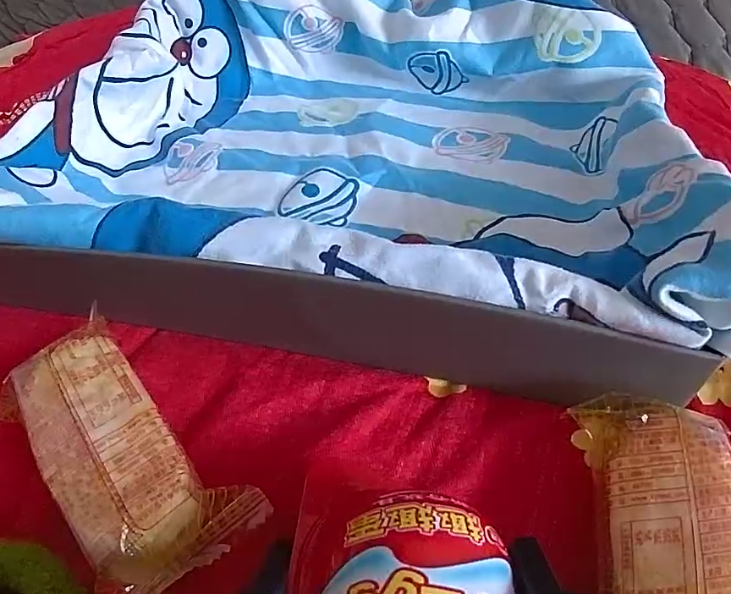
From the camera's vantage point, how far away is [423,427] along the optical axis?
5.67 inches

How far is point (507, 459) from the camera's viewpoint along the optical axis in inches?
5.44

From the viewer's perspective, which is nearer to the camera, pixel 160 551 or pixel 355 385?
pixel 160 551

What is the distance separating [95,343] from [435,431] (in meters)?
0.10

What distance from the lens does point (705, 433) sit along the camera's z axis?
0.12 metres

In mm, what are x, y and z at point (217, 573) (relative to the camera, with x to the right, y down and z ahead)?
(-41, 70, 117)

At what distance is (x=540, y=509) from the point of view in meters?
0.13

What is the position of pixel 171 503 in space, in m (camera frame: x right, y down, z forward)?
(-0.049, 0.048, 0.113)

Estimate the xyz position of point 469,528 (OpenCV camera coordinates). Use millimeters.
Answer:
(19, 43, 87)

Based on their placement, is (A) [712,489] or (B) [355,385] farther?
(B) [355,385]

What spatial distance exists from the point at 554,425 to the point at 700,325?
0.05 metres

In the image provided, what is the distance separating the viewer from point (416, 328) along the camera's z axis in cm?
14.1

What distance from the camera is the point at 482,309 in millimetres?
131

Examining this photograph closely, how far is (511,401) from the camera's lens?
0.493ft

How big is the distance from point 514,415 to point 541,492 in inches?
0.99

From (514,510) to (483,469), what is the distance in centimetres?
1.5

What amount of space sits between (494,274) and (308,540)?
0.262 ft

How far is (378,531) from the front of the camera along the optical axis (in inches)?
3.40

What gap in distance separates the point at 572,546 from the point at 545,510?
0.043 ft

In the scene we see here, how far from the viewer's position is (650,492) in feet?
0.37
